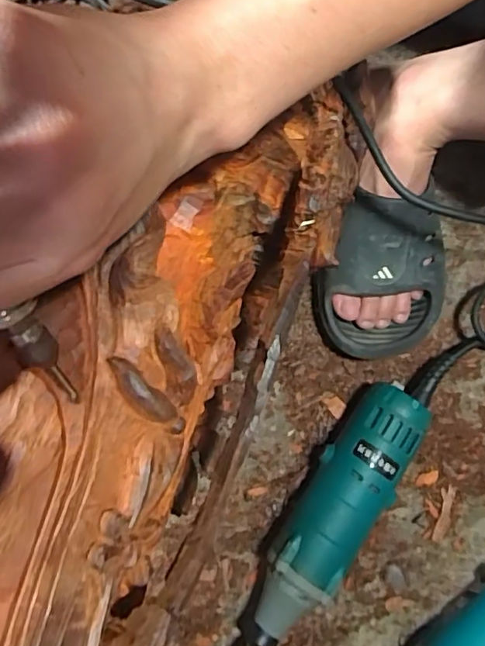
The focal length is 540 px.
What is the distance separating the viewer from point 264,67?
0.19 m

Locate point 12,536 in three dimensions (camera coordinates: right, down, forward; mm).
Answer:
(-70, 64, 182)

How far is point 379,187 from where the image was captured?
0.39 meters

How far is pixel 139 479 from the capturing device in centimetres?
20.3

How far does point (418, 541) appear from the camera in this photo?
1.367 feet

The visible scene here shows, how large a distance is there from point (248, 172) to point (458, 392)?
10.57 inches

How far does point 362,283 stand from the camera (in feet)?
1.33

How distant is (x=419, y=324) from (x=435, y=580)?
0.19 m

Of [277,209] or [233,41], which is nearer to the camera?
[233,41]

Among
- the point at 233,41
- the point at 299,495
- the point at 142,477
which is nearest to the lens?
the point at 233,41

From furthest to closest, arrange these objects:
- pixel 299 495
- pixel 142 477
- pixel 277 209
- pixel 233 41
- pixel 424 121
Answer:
pixel 299 495 > pixel 424 121 > pixel 277 209 > pixel 142 477 > pixel 233 41

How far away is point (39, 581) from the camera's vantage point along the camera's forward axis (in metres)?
0.18

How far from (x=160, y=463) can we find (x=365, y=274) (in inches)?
9.71

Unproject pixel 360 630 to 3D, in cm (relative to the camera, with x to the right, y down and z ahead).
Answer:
(8.9, 22.1, 41.4)

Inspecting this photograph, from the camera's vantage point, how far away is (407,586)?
0.41 m

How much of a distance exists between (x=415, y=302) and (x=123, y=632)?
317 millimetres

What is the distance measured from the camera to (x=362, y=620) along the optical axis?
41.5cm

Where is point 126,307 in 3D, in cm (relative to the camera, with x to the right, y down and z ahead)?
(-4.2, -0.7, 20.3)

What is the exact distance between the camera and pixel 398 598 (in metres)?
0.41

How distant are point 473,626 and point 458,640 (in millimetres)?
14

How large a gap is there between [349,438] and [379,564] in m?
0.10

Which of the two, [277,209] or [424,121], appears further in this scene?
[424,121]

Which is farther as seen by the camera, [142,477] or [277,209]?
[277,209]
